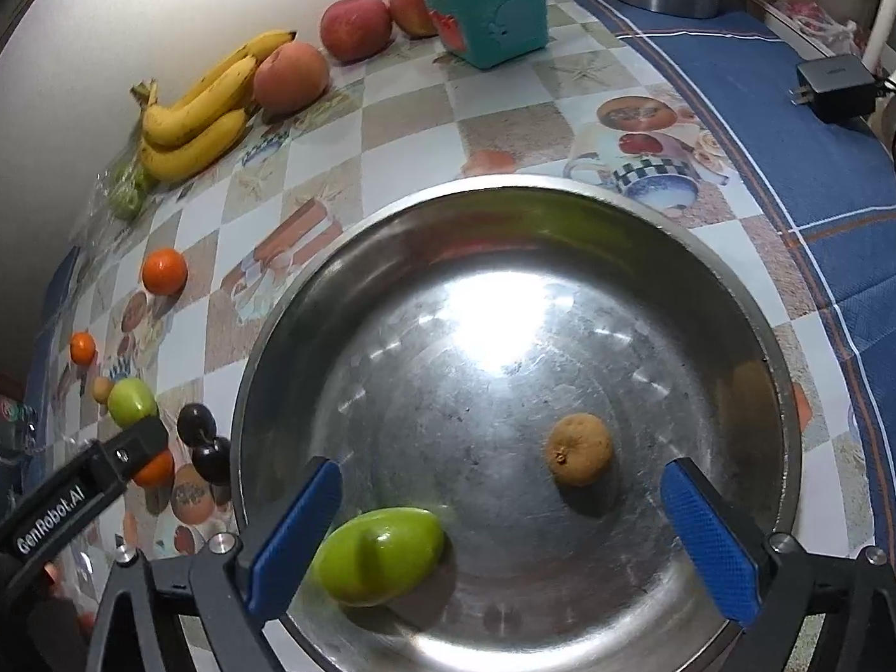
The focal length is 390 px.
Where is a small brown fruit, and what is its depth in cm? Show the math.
Position in the image: (580, 445)
Endpoints: (548, 466), (609, 433)
Apparent size = √((609 − 548)² + (466 − 433)²) = 69 px
Physical size ≈ 2.5 cm
Depth = focal length × physical size ÷ apparent size = 390 × 2.5 ÷ 69 = 14.1 cm
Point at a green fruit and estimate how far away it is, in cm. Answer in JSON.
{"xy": [381, 552], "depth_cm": 12.7}
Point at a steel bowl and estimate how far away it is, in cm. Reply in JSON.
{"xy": [481, 311], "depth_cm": 17.9}
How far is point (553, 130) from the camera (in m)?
0.208
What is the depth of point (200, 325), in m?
0.213
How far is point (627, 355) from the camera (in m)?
0.162
